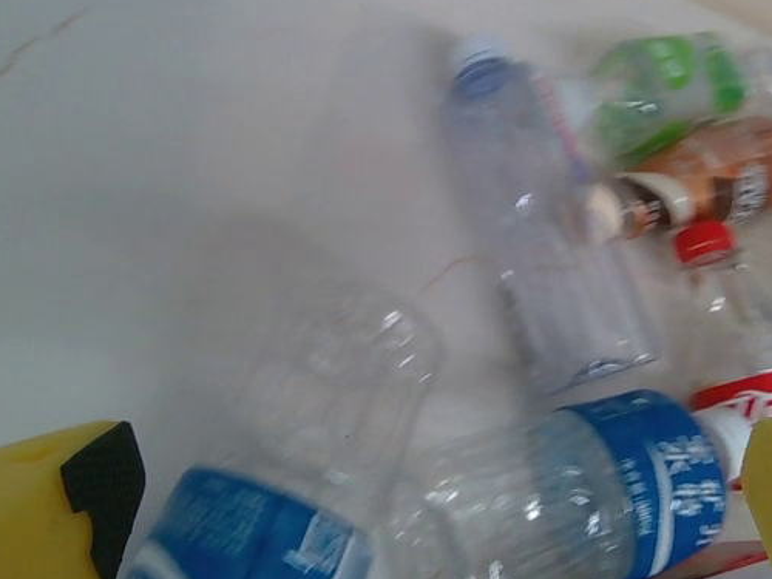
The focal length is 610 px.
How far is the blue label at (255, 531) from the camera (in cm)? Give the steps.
Actual size ~ 5.6 cm
Edges: (152, 531), (358, 531)
Size in pixels = 358 - 152 = 206 px
Depth = focal length * actual size / size in pixels = 610 * 5.6 / 206 = 16.6 cm
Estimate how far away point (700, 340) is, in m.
0.305
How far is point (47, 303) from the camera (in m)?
0.218
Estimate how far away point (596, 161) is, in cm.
36.3
